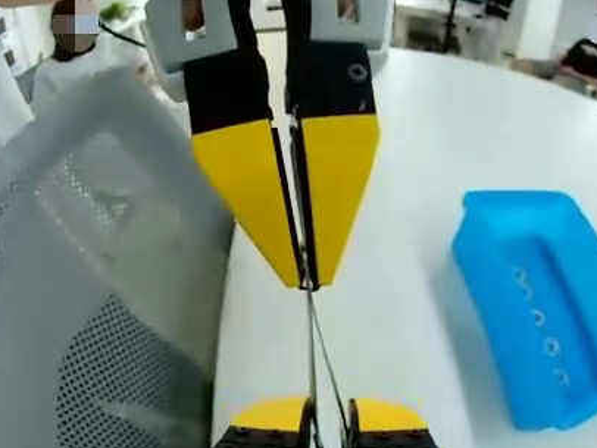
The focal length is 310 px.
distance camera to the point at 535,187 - 28.2 centimetres.
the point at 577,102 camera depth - 53.4 centimetres.
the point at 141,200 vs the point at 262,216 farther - The point at 141,200.
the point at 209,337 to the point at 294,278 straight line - 15.7 centimetres.
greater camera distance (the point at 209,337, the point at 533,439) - The point at 209,337.
